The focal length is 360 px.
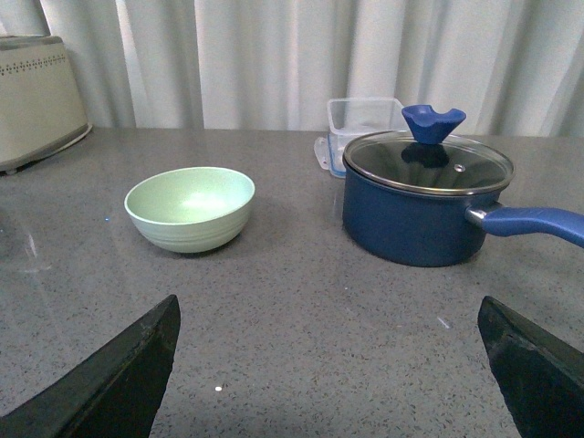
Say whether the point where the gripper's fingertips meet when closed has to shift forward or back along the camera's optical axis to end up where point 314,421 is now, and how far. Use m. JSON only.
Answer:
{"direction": "forward", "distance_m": 0.133}

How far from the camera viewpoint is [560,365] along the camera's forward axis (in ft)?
0.238

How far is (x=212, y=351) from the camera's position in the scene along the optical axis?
280 millimetres

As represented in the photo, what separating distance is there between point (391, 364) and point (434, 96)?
617 millimetres

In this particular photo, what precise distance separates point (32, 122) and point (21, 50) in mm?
109

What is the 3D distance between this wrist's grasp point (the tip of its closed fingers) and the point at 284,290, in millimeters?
244

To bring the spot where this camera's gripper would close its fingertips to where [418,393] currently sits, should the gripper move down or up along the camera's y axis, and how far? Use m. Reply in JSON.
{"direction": "down", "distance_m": 0.095}

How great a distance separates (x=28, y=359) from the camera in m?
0.272

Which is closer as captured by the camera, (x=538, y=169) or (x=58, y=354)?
(x=58, y=354)

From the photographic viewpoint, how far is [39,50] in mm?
600

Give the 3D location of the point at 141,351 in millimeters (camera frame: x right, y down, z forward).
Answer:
(-32, 28, 78)

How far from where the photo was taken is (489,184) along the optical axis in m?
0.323

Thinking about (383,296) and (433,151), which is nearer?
(383,296)

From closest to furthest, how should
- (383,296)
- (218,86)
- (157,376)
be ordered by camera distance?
(157,376) < (383,296) < (218,86)

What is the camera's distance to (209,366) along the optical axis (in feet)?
0.881

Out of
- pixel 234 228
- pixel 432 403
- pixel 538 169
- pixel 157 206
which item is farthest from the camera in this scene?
pixel 538 169

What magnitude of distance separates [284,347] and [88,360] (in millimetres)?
225

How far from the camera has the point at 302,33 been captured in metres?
0.666

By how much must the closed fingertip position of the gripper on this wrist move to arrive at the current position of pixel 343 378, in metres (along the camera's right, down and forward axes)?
(0.029, 0.089, 0.160)

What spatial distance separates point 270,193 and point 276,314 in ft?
0.761

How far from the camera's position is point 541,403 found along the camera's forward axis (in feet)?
0.256

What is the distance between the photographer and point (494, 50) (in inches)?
26.09

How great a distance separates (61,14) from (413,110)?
0.677 m

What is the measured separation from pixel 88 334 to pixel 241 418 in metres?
0.150

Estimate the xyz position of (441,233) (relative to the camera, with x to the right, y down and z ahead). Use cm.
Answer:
(14.0, 0.9, 34.1)

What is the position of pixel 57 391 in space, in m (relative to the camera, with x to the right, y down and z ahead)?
(-0.042, 0.030, 0.065)
